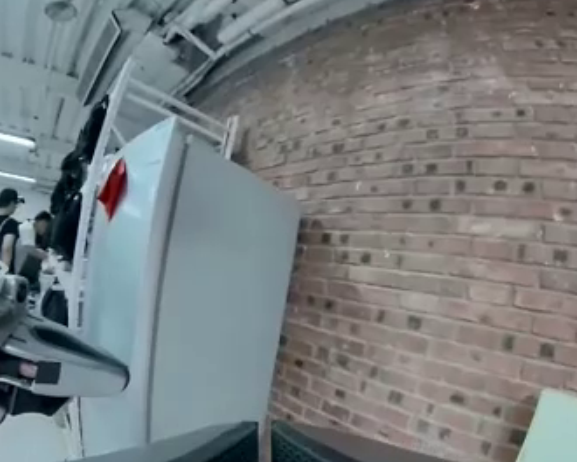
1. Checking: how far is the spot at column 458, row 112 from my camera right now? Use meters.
approx. 0.765 m
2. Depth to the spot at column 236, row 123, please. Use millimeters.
approx. 1356 mm
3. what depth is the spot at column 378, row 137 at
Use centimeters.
approx. 92.4 cm
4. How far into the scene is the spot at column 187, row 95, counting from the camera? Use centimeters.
approx. 189.4 cm
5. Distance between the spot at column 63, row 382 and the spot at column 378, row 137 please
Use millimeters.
approx. 1022 mm
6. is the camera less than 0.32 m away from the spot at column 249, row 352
no
